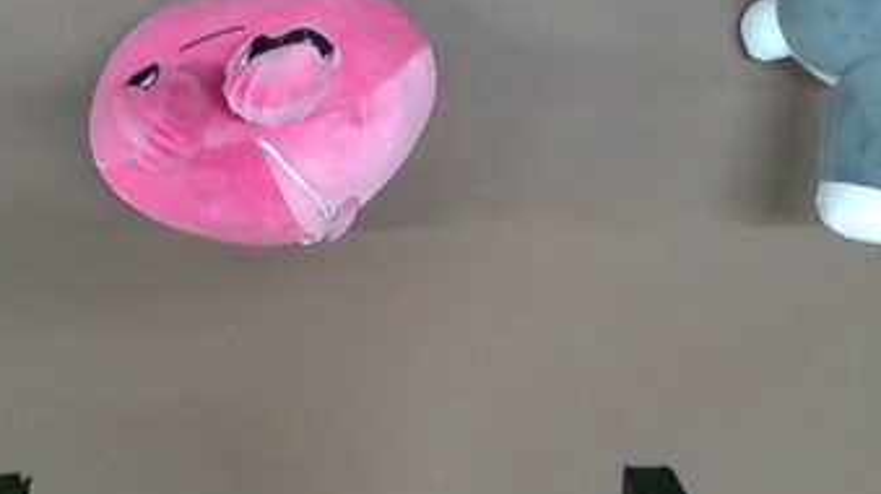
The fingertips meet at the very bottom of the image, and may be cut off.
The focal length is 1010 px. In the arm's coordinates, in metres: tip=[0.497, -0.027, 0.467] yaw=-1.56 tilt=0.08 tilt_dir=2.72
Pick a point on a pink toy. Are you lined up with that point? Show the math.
Pink toy: at (263, 102)
Going straight down, the gripper lands at: (387, 107)
Error right in the image: about -0.053 m
Error up in the image: about 0.016 m
Image right, in the arm's axes = (cos(yaw), sin(yaw)) = (cos(-1.56), sin(-1.56)) = (0.011, -1.000)
Image up, in the arm's axes = (-sin(yaw), cos(yaw)) = (1.000, 0.011)
Move = error right * image right + error up * image up = -0.053 * (0.011, -1.000) + 0.016 * (1.000, 0.011) = (0.015, 0.053) m
New position = tip + move = (0.497, -0.027) + (0.015, 0.053) = (0.512, 0.026) m
Length of the move = sqrt(0.015^2 + 0.053^2) = 0.055 m
Lined up (within 0.02 m)? 0.055 >= 0.02, so no
